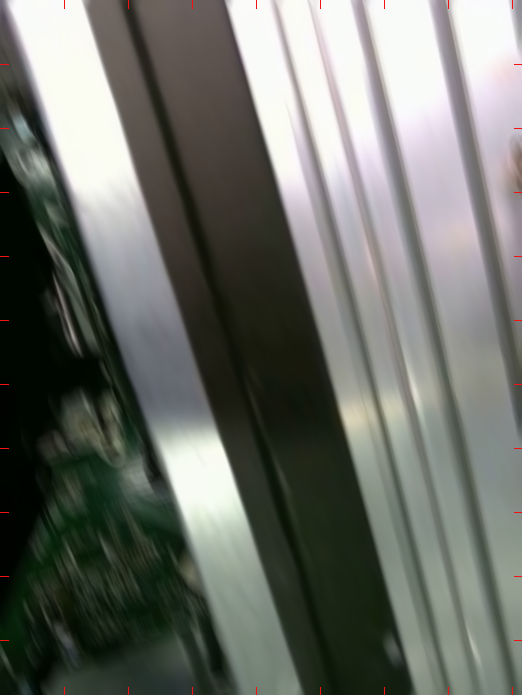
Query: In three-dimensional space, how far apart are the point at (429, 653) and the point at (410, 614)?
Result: 2.8 cm
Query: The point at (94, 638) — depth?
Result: 20.5 cm
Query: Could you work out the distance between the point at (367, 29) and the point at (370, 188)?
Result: 7.2 cm
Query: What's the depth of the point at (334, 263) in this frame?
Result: 22.0 cm
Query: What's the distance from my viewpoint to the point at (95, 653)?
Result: 20.5 cm
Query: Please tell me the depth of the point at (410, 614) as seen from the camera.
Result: 24.4 cm
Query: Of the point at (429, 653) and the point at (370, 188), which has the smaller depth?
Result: the point at (370, 188)
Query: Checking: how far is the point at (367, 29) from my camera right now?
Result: 20.0 cm
